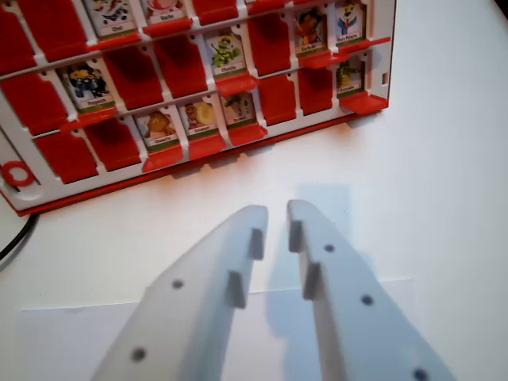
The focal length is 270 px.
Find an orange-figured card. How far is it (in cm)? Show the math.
Position in the image: (309, 30)
Opposite edges: (294, 33), (327, 31)
Span in the image = √((327 - 294)² + (33 - 31)²) = 33 px
Real span ≈ 2.5 cm
Depth = focal length · real span / span in the image = 270 · 2.5 / 33 = 20.5 cm
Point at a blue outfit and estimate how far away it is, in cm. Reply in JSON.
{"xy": [345, 25], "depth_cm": 20.4}
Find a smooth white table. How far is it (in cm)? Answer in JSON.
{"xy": [444, 159], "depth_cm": 24.0}
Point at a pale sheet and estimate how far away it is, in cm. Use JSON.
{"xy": [79, 333], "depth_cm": 19.8}
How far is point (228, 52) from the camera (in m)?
0.193
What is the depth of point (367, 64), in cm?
21.8
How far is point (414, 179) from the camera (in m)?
0.235
